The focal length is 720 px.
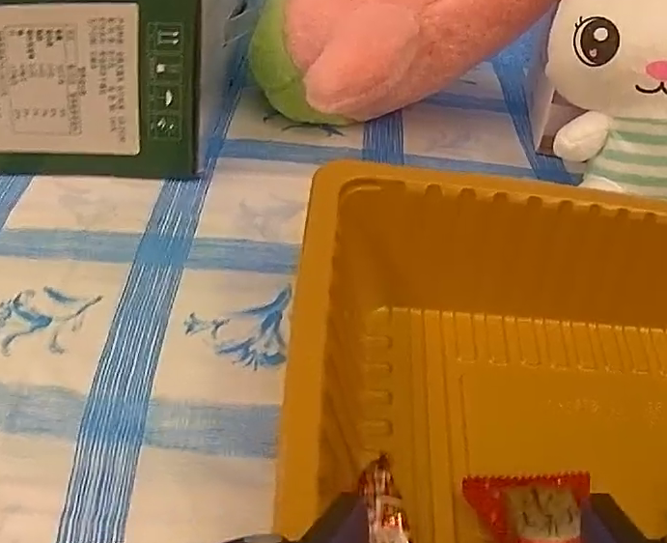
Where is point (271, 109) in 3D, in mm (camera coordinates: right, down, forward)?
(-47, -116, 512)

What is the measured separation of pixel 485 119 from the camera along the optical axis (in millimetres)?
531

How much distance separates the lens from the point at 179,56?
38.4 centimetres

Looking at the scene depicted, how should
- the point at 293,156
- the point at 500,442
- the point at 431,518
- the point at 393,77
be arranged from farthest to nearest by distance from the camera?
the point at 293,156
the point at 393,77
the point at 500,442
the point at 431,518

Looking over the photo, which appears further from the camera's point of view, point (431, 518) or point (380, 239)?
point (380, 239)

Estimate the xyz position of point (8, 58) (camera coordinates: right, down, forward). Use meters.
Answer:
(-0.195, -0.125, 0.382)

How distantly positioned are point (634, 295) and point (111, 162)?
0.308 metres

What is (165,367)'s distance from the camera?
31.8cm

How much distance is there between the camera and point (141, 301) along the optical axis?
0.349m

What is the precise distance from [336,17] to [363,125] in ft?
0.305

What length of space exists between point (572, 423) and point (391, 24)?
10.35 inches

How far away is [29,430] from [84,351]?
49mm

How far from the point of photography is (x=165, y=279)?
0.363 metres

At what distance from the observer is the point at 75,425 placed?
29.0 centimetres

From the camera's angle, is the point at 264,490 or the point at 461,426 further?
the point at 461,426

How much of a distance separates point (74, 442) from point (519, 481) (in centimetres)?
18.3

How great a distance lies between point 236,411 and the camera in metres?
0.303

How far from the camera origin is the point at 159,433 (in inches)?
11.46

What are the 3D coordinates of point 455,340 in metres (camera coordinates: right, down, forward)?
(0.057, 0.033, 0.337)

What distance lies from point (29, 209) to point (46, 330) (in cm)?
10.6

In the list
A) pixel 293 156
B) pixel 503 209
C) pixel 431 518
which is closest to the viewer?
pixel 431 518

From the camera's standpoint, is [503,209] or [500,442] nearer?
[500,442]

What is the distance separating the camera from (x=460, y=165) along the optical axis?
1.563 feet
